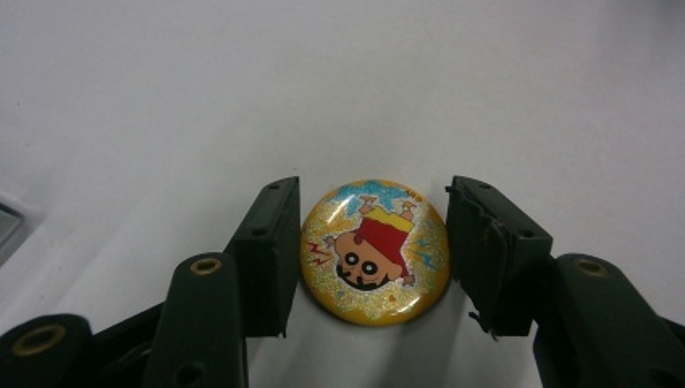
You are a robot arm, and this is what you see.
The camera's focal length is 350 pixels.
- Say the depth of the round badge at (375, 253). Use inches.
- Approximately 3.5 inches.
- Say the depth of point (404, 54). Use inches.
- Approximately 5.7 inches.
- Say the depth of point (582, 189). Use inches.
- Approximately 4.6 inches.
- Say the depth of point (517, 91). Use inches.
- Approximately 5.3 inches.
